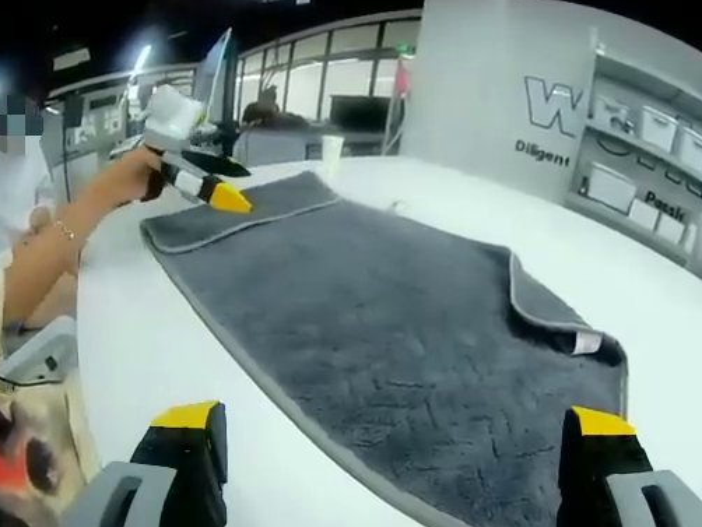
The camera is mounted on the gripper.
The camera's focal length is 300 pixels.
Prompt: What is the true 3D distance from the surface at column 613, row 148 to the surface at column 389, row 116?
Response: 209.2 cm

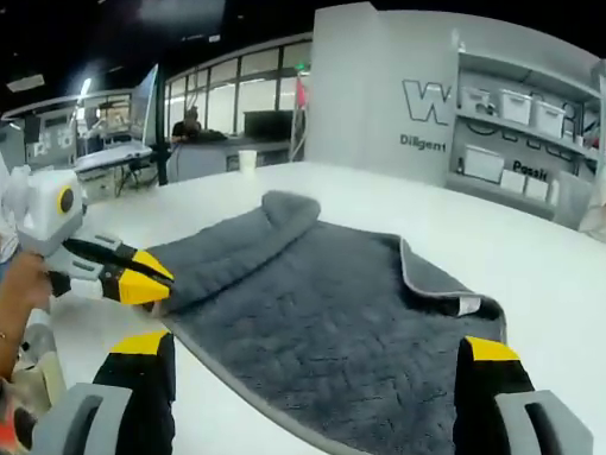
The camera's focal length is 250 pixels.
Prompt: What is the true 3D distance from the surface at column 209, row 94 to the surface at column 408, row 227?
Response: 541.5 cm

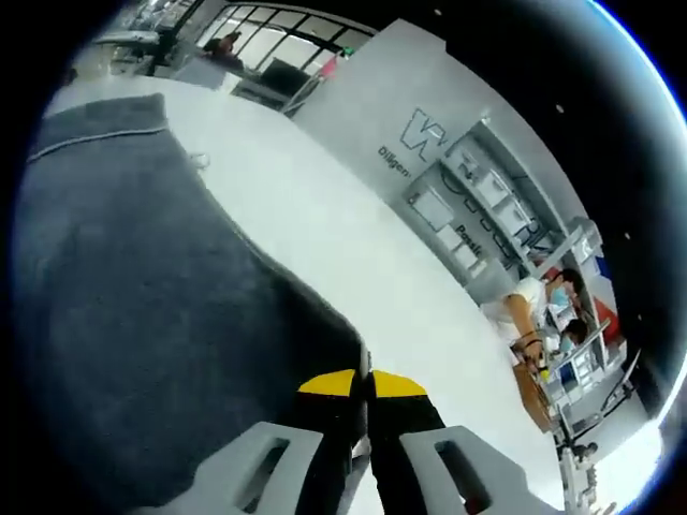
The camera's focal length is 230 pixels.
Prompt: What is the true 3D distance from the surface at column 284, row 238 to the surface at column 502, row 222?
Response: 203.5 cm

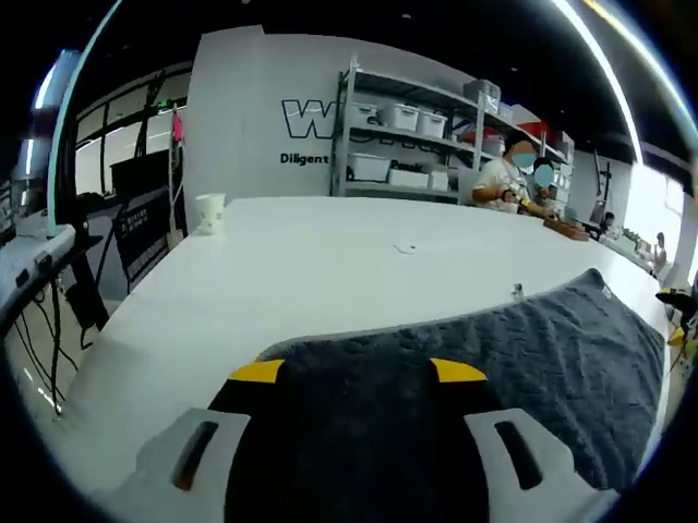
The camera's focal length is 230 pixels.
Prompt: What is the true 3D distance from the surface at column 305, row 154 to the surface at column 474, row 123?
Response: 227.8 cm

